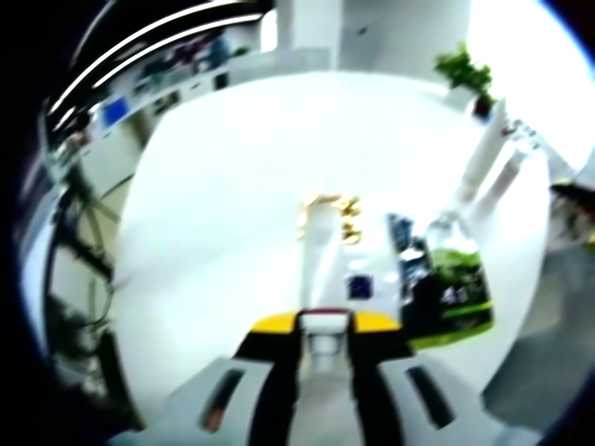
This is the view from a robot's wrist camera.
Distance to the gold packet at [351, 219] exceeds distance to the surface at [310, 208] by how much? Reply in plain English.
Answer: With the surface at [310, 208] set to zero depth, the gold packet at [351, 219] sits at 63 mm.
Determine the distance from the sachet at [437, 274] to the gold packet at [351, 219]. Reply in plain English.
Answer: Going straight from the sachet at [437, 274] to the gold packet at [351, 219] covers 109 mm.
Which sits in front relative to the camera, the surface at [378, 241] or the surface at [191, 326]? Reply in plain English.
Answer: Between the surface at [378, 241] and the surface at [191, 326], the one more in the foreground is the surface at [191, 326].
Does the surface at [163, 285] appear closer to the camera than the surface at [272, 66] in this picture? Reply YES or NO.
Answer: YES
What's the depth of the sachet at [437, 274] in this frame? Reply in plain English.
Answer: The sachet at [437, 274] has a depth from the camera of 167 mm.
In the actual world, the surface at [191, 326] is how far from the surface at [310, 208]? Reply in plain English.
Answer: The surface at [310, 208] lies at a distance from the surface at [191, 326] of about 151 mm.
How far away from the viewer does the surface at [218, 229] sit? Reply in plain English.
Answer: The camera depth at the surface at [218, 229] is 202 mm.
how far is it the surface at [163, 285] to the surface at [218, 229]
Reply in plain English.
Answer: A straight line from the surface at [163, 285] to the surface at [218, 229] would be 92 mm long.
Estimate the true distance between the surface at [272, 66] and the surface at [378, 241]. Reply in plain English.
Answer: A straight line from the surface at [272, 66] to the surface at [378, 241] would be 1142 mm long.
